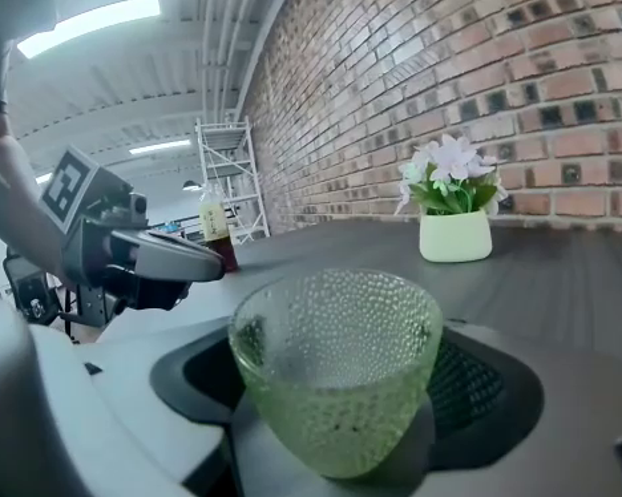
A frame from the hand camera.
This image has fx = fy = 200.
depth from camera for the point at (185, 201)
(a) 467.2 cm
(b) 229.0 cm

a

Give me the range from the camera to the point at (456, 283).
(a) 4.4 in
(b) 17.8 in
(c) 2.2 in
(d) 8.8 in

d

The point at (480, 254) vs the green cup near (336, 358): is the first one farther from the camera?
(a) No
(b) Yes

b

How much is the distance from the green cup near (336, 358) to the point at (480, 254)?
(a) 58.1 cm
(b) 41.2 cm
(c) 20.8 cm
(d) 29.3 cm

d

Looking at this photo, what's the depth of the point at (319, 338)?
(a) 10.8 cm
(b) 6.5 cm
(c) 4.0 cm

a

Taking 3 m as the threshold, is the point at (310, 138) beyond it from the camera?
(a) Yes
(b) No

b

